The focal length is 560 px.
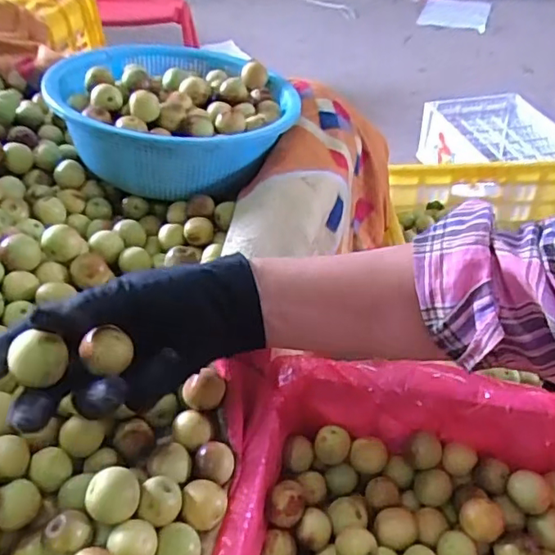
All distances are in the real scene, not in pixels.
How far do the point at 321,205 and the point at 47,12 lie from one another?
700 mm

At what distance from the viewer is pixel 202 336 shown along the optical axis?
34.3cm

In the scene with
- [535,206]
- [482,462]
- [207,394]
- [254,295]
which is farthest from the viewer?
[535,206]

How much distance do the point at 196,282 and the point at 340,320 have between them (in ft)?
0.309

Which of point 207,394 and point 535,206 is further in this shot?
point 535,206

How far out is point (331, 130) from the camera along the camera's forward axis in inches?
25.40

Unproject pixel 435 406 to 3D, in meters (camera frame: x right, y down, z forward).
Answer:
(0.125, 0.103, 0.443)

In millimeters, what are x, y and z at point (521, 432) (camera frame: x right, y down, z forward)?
(191, 121, 435)

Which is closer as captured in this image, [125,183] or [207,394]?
[207,394]

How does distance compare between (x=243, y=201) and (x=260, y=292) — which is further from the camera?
(x=243, y=201)

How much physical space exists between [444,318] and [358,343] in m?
0.059

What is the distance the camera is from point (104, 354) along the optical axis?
314mm

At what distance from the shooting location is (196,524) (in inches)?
13.95

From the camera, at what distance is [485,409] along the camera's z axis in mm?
433

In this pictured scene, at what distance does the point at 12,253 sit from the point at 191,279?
0.662ft

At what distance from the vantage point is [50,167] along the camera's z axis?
60.1 centimetres

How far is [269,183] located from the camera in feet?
1.770

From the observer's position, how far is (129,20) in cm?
176.7

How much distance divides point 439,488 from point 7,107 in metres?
0.604

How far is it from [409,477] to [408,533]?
5.6cm

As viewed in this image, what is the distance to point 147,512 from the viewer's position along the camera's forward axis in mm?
340

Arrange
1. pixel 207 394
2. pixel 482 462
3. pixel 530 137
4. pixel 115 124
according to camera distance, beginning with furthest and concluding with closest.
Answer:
pixel 530 137, pixel 115 124, pixel 482 462, pixel 207 394

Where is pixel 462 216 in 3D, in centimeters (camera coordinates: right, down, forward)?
(12.2, -4.0, 36.5)
